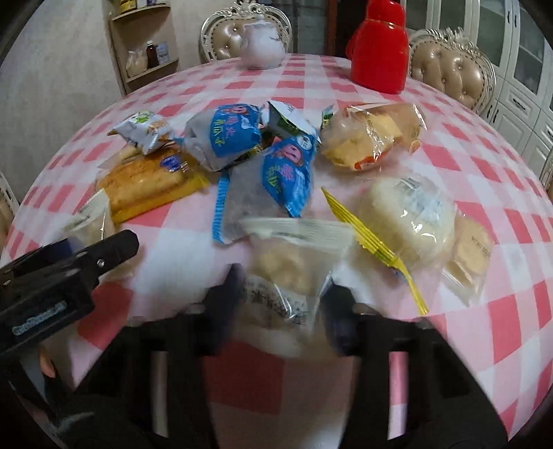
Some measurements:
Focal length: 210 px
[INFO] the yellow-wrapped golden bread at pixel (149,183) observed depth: 15 centimetres
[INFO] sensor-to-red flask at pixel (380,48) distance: 28 centimetres
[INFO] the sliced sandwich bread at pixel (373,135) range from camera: 14 centimetres
